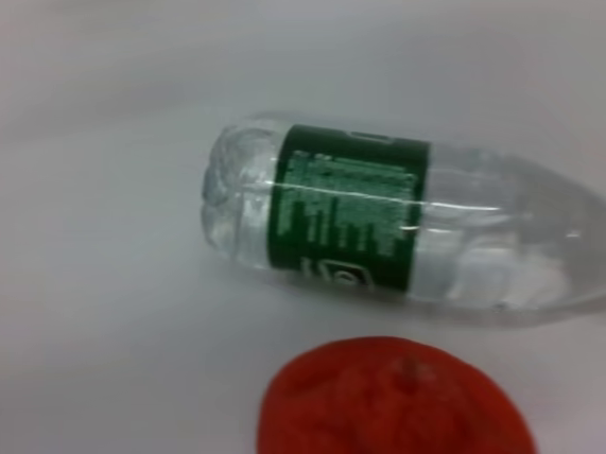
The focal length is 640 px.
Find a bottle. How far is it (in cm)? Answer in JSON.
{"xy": [442, 223], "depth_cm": 22.1}
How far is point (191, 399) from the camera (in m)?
0.259
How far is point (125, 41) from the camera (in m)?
0.354
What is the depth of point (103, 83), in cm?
34.2
